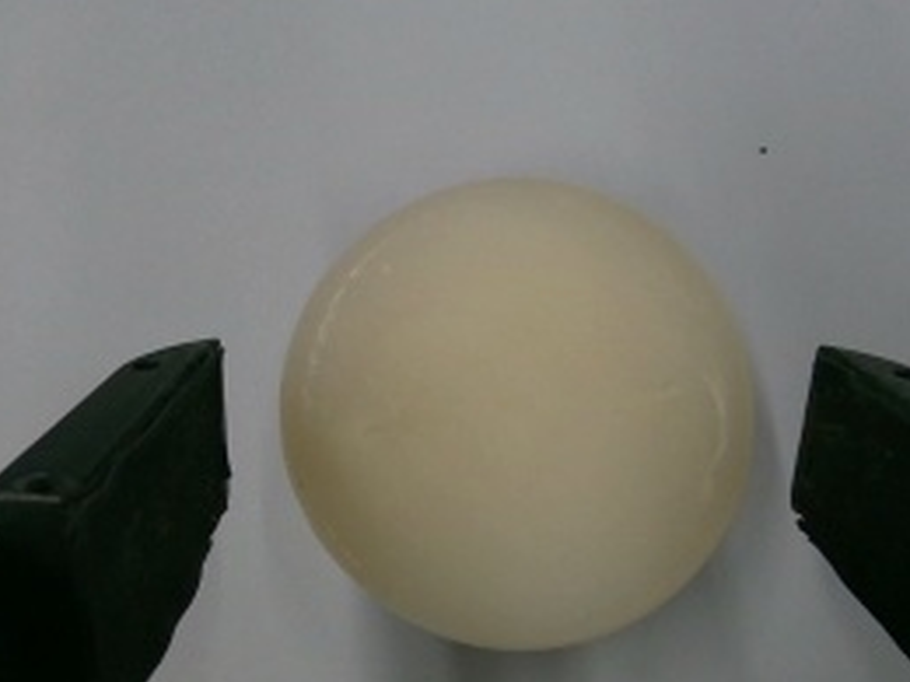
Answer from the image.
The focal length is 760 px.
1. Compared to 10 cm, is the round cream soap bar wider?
no
